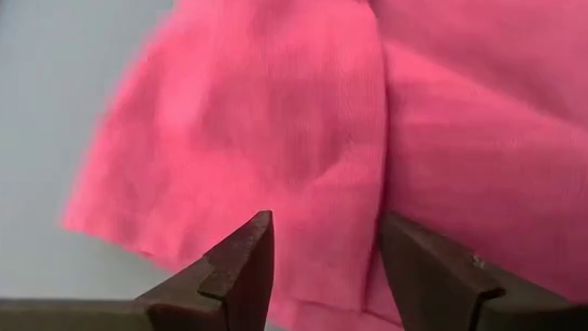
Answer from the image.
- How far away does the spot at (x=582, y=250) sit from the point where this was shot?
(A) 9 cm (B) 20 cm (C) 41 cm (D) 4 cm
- A
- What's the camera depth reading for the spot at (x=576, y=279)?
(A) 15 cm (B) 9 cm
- B
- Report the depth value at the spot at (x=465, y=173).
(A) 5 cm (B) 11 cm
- B
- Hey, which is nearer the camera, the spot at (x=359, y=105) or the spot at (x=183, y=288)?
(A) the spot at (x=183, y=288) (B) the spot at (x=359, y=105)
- A
